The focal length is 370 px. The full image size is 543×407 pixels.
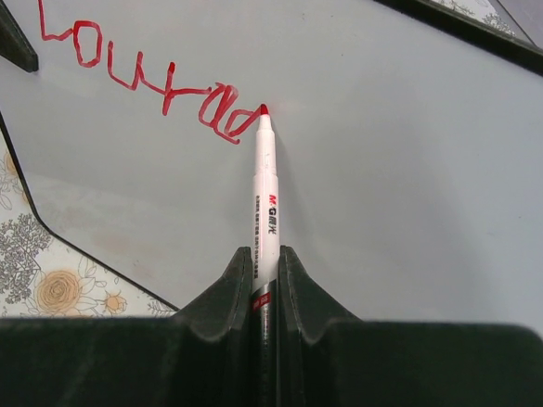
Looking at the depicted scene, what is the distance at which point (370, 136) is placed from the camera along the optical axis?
141 millimetres

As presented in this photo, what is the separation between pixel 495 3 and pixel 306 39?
48.6 cm

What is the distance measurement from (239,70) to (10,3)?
0.13 m

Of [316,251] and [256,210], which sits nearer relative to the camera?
[256,210]

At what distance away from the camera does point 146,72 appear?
0.17 meters

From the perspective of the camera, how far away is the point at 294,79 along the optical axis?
5.52 inches

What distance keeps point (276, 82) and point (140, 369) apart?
0.13 metres

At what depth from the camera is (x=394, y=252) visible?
171 mm

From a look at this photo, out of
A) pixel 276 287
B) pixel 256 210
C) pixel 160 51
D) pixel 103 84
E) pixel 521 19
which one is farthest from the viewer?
pixel 521 19

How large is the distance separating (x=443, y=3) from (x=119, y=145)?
460 millimetres

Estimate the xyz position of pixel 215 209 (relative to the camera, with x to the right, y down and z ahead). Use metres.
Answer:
(-0.032, 0.004, 0.209)

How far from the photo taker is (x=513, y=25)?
462 millimetres

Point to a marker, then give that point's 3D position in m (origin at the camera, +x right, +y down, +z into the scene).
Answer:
(265,195), at (-0.002, -0.003, 0.132)

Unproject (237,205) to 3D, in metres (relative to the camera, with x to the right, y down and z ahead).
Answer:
(-0.019, 0.001, 0.199)

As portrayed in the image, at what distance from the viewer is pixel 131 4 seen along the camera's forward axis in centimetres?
15.1

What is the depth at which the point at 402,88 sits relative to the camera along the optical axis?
126 millimetres

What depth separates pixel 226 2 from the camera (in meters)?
0.13

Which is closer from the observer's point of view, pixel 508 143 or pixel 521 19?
pixel 508 143
